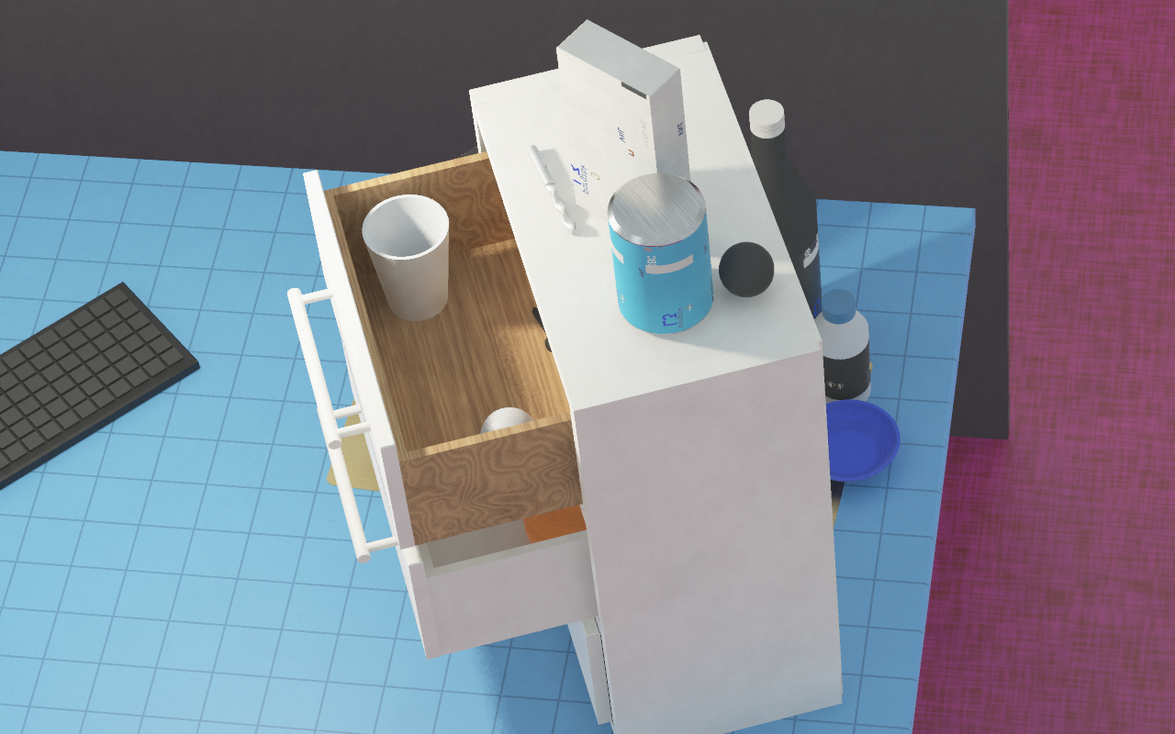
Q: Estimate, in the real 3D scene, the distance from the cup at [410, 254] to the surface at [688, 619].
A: Around 1.2 feet
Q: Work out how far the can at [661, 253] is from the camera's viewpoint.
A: Around 9.6 feet
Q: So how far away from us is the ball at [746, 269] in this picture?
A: Around 9.8 feet
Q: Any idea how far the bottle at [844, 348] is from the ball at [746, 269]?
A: Around 1.6 feet
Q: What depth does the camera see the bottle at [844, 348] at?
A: Around 11.4 feet
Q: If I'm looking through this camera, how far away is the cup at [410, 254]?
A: Around 10.7 feet
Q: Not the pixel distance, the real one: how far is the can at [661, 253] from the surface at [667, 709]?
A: Around 1.7 feet
